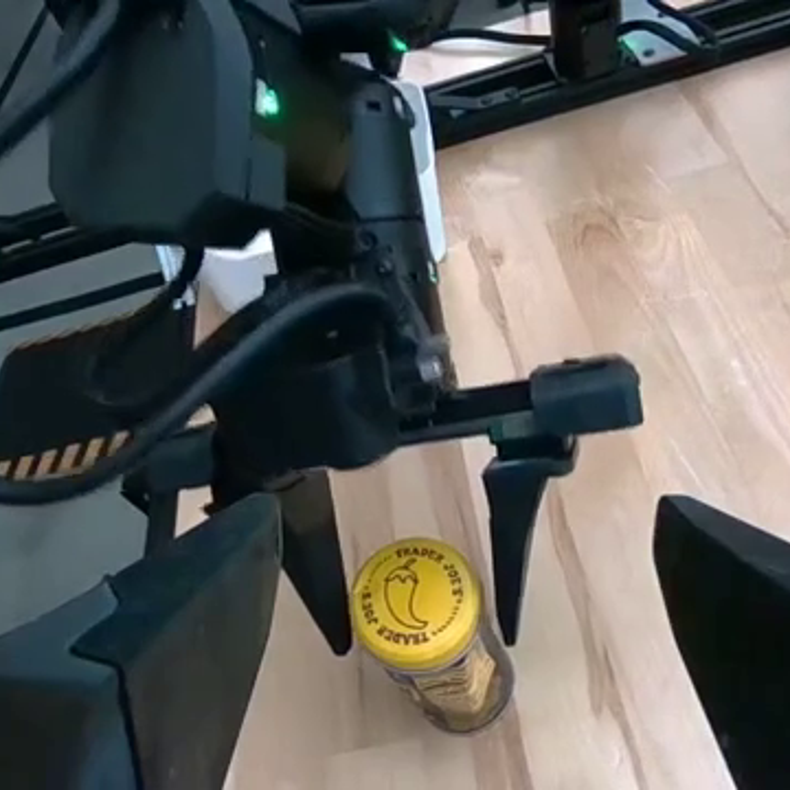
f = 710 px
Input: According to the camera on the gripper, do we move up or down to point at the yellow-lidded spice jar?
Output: down
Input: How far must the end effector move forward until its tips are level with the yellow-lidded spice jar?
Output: about 4.3 inches
